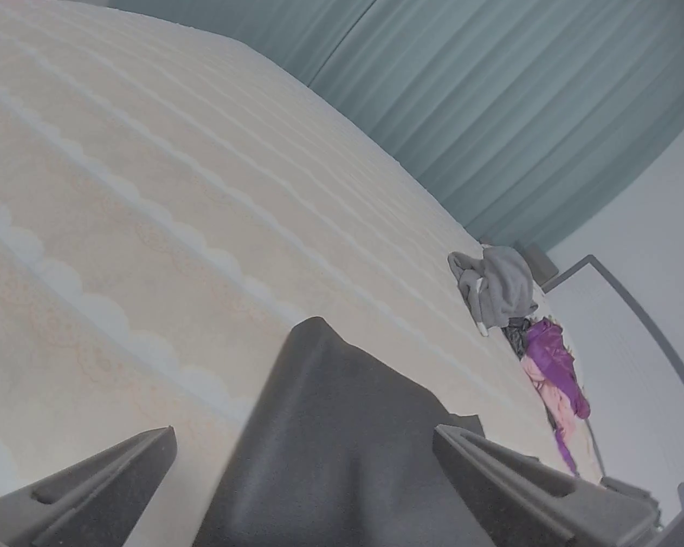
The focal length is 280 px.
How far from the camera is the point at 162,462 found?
7.4 cm

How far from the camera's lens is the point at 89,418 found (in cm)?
7.1

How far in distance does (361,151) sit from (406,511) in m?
0.791

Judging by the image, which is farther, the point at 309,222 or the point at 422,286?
the point at 422,286

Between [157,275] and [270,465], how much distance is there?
111mm

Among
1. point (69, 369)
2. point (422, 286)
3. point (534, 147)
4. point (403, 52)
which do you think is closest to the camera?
point (69, 369)

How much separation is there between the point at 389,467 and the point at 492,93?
1.696 m

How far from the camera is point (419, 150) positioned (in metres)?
1.468

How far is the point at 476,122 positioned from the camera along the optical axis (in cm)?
134.0

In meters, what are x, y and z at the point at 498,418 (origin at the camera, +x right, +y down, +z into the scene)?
(0.202, 0.177, 0.308)

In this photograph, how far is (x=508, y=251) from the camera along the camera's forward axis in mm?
543

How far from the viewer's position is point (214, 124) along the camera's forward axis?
286 mm

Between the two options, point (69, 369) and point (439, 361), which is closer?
point (69, 369)

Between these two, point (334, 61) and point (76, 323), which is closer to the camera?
point (76, 323)

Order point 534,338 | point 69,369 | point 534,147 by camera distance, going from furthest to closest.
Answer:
point 534,147 > point 534,338 > point 69,369

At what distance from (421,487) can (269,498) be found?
0.101 m

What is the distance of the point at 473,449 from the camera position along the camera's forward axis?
71 mm

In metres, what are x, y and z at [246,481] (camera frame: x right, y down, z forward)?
(-0.035, 0.079, 0.086)

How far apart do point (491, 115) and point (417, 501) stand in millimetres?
1688

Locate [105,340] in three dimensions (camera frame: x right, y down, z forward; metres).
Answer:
(-0.101, 0.027, 0.093)

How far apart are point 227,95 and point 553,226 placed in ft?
6.194

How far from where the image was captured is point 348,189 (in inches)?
17.24

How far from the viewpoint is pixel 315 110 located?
0.775 metres
